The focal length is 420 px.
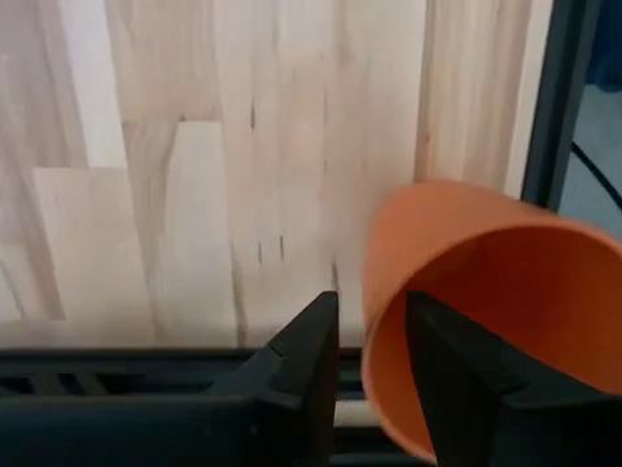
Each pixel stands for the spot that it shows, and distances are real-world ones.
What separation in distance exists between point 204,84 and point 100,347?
0.15 m

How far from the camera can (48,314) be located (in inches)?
8.94

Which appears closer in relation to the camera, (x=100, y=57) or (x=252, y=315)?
(x=100, y=57)

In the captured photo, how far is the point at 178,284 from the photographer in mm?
220

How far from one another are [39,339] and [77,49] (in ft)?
0.49

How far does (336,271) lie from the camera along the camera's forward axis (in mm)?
215

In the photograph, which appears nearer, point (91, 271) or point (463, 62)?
point (463, 62)

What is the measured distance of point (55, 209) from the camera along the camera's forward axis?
0.679ft

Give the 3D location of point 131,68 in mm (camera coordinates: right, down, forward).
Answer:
(-76, -71, 184)

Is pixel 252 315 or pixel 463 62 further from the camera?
pixel 252 315

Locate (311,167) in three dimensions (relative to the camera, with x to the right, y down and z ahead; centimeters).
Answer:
(0.1, -3.1, 19.7)

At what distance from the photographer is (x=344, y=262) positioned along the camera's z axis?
0.21 metres

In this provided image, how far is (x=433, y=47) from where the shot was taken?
17.8 cm

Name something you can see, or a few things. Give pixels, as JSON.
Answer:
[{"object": "orange cup", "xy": [508, 323]}]

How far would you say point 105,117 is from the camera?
0.19m

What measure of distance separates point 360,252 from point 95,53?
14.7cm

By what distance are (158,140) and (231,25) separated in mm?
60

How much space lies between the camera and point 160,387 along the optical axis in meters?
0.23
